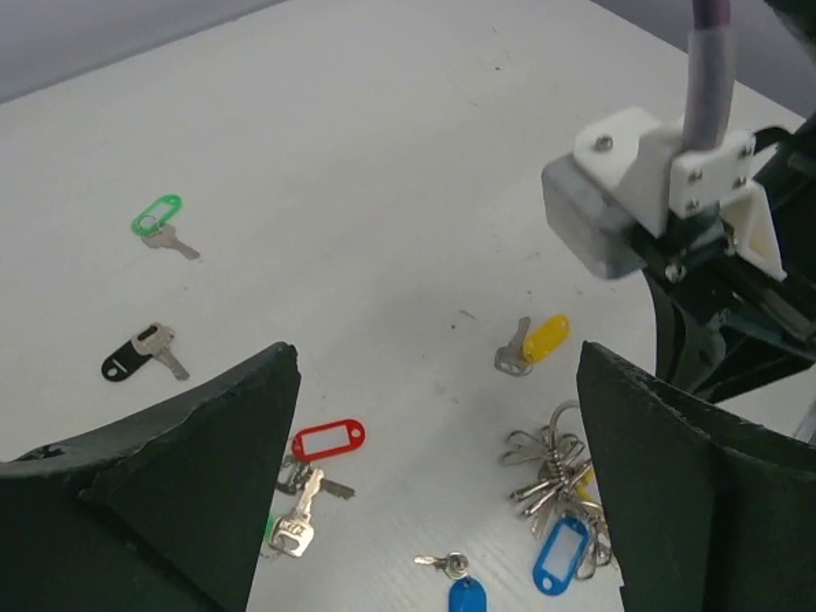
1. Compared to the red-tagged key, is the yellow tag at <546, 338> more to the left or to the right in this photo?
1: left 2: right
2
2. Find the blue oblong plastic tag at <565, 546> in the image. Is the red-tagged key to the right or left of it?
1: left 2: right
1
